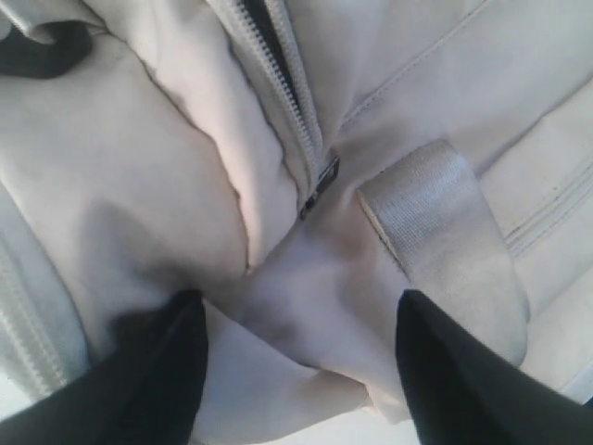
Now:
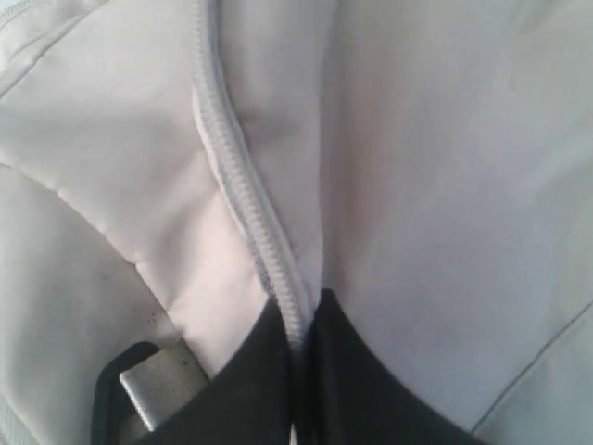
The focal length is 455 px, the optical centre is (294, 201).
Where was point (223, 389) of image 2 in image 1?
on the gripper
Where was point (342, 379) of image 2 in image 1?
on the gripper
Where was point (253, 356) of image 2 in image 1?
on the gripper
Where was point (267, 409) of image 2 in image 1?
on the gripper
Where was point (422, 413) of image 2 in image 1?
on the gripper
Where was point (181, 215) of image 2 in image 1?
out of view
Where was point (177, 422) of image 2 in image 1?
on the gripper
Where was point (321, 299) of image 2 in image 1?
on the gripper
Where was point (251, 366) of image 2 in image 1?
on the gripper
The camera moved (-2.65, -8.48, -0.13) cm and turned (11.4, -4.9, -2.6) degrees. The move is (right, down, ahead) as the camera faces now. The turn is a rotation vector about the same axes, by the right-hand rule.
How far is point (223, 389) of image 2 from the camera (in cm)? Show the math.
Same point in image 1: it moves with the camera, so can't triangulate
Estimated depth: about 7.3 cm
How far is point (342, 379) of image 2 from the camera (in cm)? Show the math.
Same point in image 1: it moves with the camera, so can't triangulate
Estimated depth: about 7.7 cm
